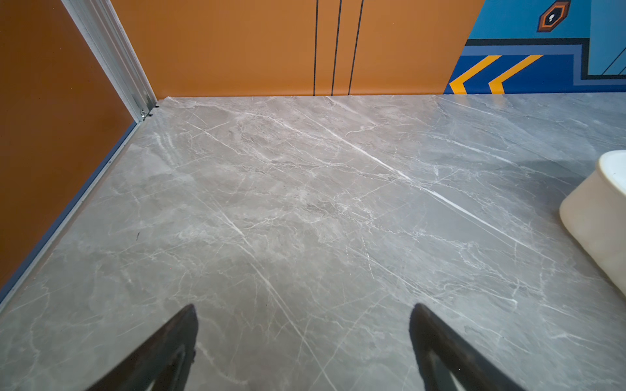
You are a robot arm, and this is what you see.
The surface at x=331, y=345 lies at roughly 172mm from the camera.
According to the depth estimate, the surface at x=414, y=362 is 166mm from the camera.
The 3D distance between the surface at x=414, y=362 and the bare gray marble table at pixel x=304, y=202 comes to 170mm.
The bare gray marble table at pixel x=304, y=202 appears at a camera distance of 265mm.
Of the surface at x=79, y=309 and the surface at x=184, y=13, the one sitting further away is the surface at x=184, y=13.
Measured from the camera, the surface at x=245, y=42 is 390mm away.
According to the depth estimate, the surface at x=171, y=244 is 227mm from the camera.
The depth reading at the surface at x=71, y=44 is 308mm.
